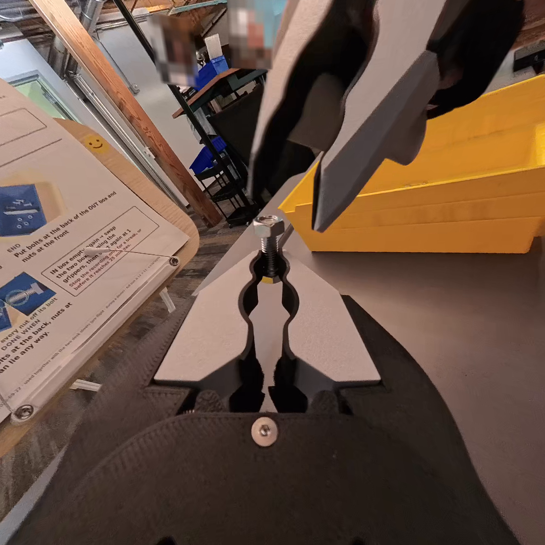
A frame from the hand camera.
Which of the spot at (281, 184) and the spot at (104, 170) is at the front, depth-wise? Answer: spot at (104, 170)
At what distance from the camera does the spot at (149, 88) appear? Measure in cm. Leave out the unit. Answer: 428.6
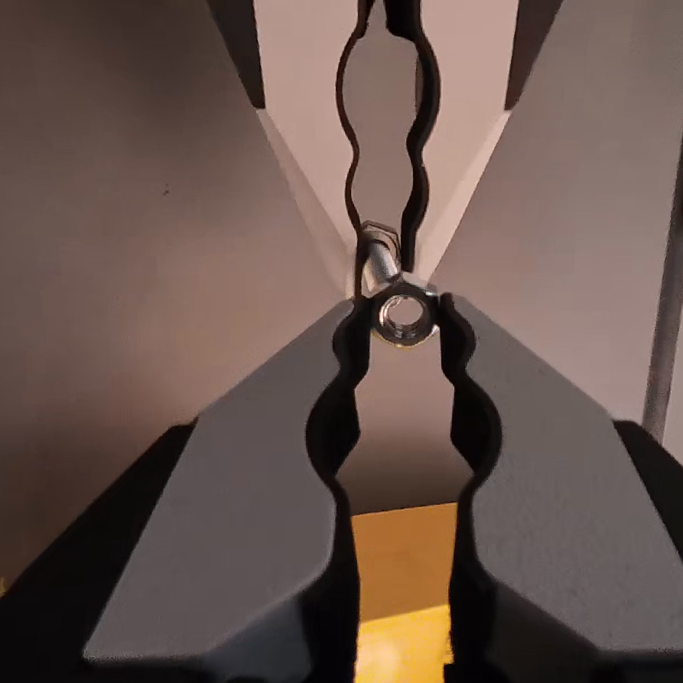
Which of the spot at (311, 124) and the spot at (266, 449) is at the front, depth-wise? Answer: spot at (266, 449)
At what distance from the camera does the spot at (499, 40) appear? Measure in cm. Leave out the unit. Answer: 15.4
